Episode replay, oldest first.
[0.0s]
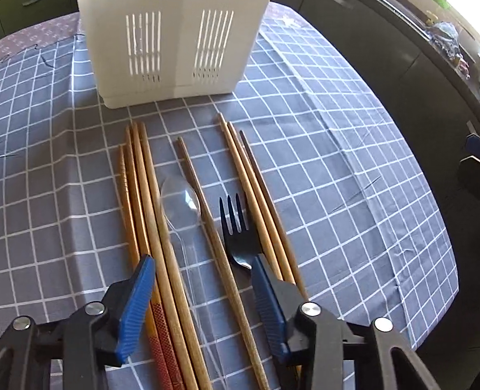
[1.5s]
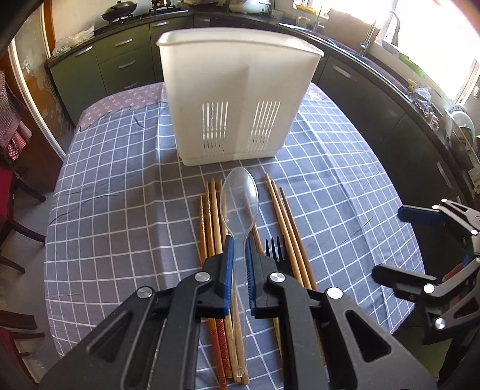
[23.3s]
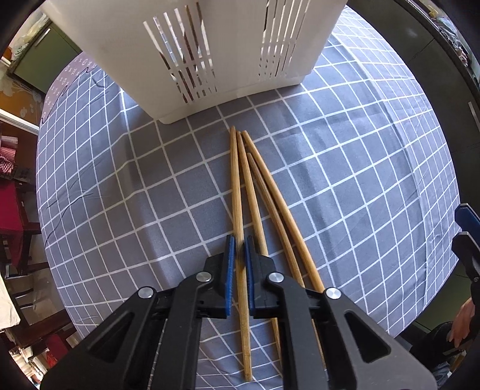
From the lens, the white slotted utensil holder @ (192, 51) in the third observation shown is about 69 millimetres away.
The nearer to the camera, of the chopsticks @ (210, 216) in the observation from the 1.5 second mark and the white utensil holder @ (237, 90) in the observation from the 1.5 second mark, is the white utensil holder.
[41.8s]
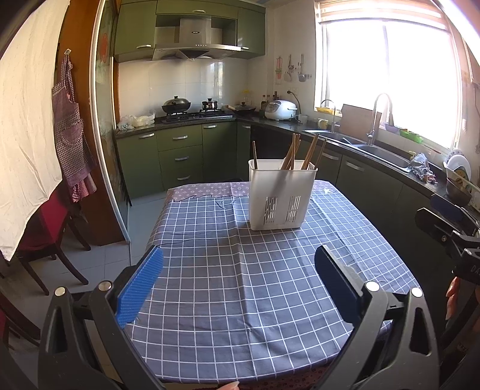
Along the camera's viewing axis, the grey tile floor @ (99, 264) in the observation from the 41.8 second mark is 1065 millimetres out.
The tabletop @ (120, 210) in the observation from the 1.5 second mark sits 192 millimetres from the camera.
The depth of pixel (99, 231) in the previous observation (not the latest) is 133 millimetres.
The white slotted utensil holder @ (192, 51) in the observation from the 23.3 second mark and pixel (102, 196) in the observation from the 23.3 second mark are 141 millimetres apart.
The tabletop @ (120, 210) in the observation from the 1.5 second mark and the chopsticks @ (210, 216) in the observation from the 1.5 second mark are 113 millimetres apart.
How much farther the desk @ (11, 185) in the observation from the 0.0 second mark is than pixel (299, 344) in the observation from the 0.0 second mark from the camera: 84 millimetres.
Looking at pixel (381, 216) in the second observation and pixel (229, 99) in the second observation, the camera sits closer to pixel (229, 99) in the second observation.
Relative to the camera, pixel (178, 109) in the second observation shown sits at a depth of 149 millimetres.
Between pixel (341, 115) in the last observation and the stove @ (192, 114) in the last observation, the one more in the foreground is pixel (341, 115) in the last observation.
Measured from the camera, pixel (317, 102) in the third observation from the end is 358 millimetres away.
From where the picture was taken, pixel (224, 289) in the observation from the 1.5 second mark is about 76 millimetres away.
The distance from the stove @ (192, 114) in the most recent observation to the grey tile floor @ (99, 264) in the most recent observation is 1803 millimetres.
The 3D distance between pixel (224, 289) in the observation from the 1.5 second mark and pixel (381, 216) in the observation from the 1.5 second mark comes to 284 millimetres.
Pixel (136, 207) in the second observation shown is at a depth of 196 millimetres.
